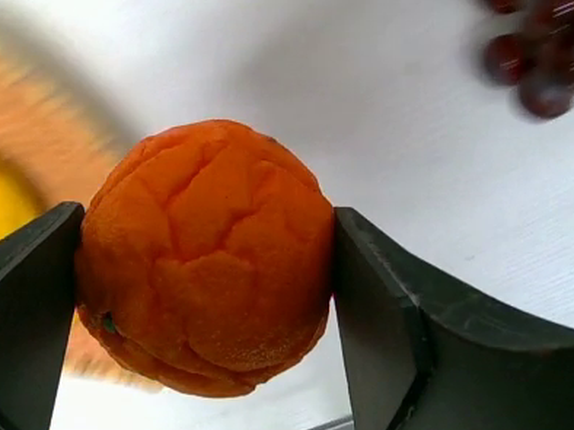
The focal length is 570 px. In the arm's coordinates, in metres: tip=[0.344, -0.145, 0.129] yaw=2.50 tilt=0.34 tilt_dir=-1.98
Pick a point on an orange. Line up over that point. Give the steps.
Orange: pixel (203, 258)
Where the gripper would land: (205, 218)
Error right in the picture: about 0.004 m
Error up in the picture: about 0.018 m, after correcting for the viewing angle (in raw pixels, the point is below the landing spot)
Picture right, in the arm's axes = (cos(yaw), sin(yaw)) = (cos(2.50), sin(2.50)) = (-0.801, 0.598)
Picture up, in the arm's axes = (-sin(yaw), cos(yaw)) = (-0.598, -0.801)
Move = error right * picture right + error up * picture up = 0.004 * (-0.801, 0.598) + 0.018 * (-0.598, -0.801) = (-0.014, -0.012) m
New position = tip + move = (0.344, -0.145) + (-0.014, -0.012) = (0.330, -0.157) m
Length of the move = sqrt((-0.014)^2 + (-0.012)^2) = 0.018 m
Already lined up (within 0.02 m)? 0.018 < 0.02, so yes
